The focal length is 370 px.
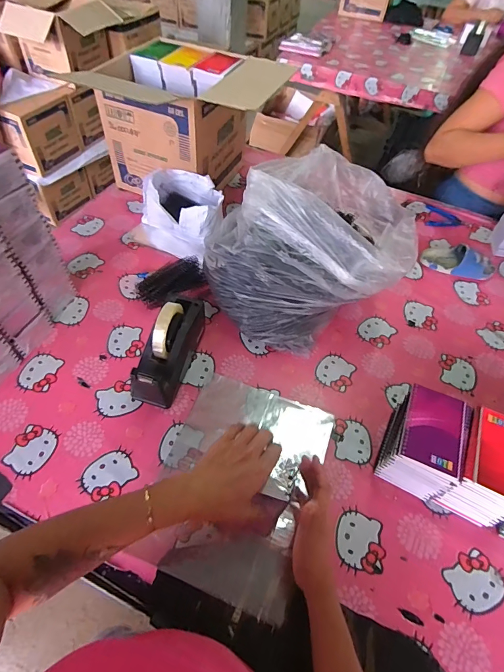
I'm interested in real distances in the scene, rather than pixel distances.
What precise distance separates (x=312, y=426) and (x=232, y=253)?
1.199 ft

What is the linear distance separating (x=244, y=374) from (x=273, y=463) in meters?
0.276

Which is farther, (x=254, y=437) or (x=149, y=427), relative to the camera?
(x=149, y=427)

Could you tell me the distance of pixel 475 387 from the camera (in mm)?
779

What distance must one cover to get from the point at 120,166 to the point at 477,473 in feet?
3.625

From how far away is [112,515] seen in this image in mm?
404

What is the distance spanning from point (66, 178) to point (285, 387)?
7.021 feet

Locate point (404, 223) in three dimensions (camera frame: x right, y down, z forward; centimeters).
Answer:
(30.8, -22.8, 75.8)

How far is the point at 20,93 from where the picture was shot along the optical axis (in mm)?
1878

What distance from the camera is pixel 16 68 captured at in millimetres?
2012

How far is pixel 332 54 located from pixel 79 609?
9.095ft

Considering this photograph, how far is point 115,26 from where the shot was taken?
1.969 meters

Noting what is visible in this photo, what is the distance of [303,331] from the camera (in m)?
0.769

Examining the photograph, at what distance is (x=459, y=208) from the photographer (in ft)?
3.790

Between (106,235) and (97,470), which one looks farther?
(106,235)

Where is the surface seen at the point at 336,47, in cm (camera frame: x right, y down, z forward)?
(48.2, -165.4, 212.2)

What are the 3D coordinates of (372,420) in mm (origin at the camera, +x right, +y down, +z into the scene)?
(228, 161, 713)

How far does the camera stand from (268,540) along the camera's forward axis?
576 millimetres

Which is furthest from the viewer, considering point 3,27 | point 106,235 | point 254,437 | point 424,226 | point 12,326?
point 3,27

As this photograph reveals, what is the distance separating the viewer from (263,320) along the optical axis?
2.479 feet

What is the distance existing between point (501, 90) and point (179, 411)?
106.4 centimetres

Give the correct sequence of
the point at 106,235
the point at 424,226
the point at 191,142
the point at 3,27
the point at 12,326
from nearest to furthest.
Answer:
the point at 12,326, the point at 191,142, the point at 106,235, the point at 424,226, the point at 3,27

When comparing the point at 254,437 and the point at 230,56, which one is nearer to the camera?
the point at 254,437
